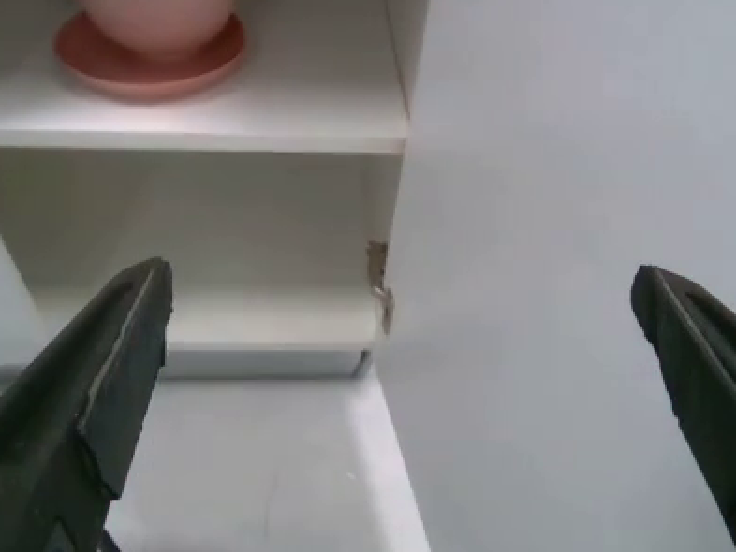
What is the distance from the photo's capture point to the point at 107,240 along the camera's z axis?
0.78m

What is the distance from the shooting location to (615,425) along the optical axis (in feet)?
0.95

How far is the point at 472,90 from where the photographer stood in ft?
1.31

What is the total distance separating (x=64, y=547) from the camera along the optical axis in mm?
78

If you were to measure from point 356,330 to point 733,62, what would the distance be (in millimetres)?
548

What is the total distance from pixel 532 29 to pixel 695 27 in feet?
0.37

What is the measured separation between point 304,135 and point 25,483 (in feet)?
1.55

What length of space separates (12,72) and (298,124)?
248mm

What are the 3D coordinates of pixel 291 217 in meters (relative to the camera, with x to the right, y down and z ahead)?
(-0.101, -0.076, 0.823)

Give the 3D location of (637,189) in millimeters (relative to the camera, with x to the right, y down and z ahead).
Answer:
(112, -36, 257)

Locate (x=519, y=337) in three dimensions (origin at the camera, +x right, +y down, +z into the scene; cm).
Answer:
(9.3, 3.8, 37.6)

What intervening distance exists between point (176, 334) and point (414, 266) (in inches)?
11.96

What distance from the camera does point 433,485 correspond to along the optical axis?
0.57m

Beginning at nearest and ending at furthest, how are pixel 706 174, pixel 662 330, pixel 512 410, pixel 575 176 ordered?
pixel 662 330
pixel 706 174
pixel 575 176
pixel 512 410

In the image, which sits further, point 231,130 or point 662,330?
point 231,130

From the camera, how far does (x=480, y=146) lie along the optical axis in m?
0.40

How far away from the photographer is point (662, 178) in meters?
0.24

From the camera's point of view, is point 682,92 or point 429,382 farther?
point 429,382

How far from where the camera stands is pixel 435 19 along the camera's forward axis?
0.44m

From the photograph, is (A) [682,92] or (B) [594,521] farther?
(B) [594,521]

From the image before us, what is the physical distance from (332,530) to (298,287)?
0.29 meters

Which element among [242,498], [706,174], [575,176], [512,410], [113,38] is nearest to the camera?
[706,174]

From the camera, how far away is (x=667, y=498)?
262mm
